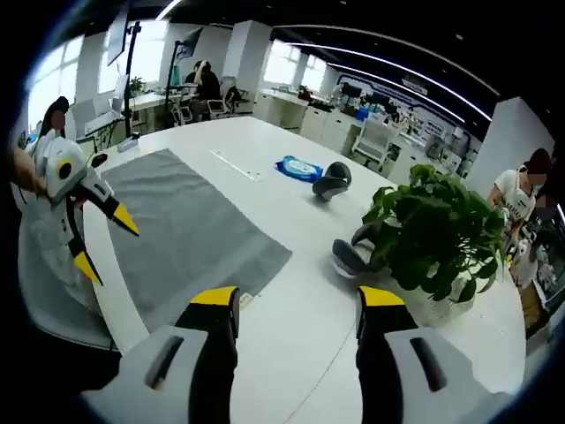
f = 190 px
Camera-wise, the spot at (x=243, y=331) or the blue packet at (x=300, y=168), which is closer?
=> It's the spot at (x=243, y=331).
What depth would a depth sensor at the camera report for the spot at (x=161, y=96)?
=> 174.9 cm from the camera.
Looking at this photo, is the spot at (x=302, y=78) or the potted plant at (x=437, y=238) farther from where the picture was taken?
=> That would be the spot at (x=302, y=78).
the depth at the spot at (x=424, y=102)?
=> 440.8 cm or so.
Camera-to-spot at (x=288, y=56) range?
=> It's 461.9 cm away.
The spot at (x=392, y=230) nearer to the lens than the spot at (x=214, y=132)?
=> yes
